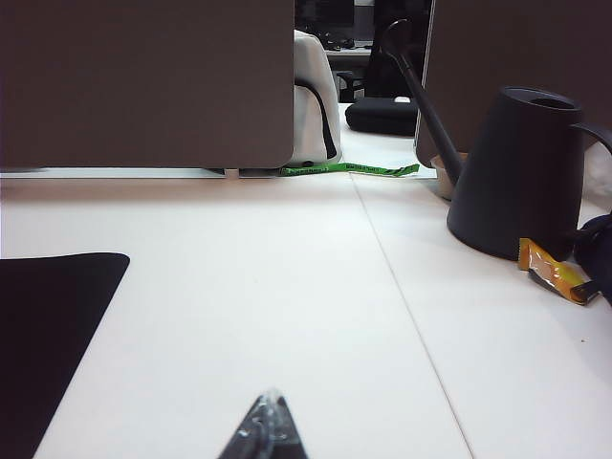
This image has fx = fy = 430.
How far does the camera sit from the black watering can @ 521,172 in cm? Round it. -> 47 centimeters
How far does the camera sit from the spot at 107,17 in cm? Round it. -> 59 centimeters
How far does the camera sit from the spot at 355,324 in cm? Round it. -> 38 centimeters
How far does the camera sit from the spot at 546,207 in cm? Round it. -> 47 centimeters
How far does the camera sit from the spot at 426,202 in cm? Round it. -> 65 centimeters
